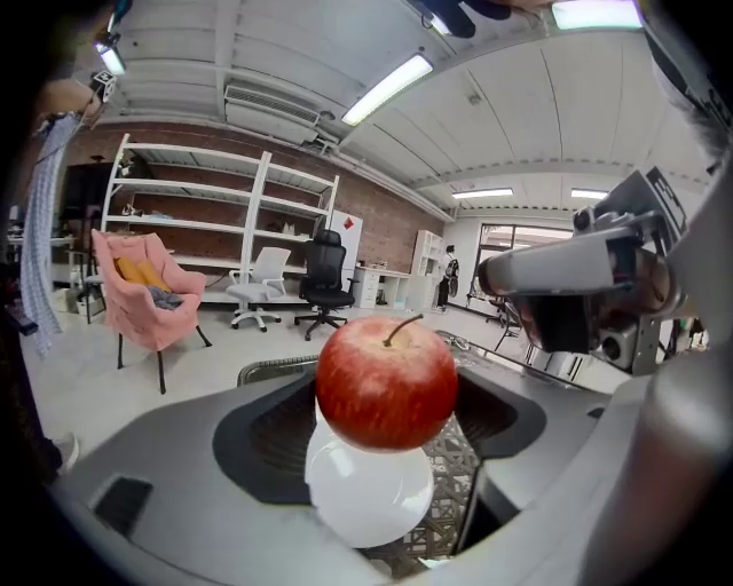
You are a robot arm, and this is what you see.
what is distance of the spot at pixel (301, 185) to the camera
I'd say 2060 mm.
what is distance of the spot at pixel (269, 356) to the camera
I'd say 1099 mm.
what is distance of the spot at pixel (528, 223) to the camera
I'd say 3036 mm.
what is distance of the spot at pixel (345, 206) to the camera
I'd say 2668 mm.
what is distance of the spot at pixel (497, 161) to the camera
I'd say 1834 mm.
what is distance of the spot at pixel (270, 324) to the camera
I'd say 1559 mm.
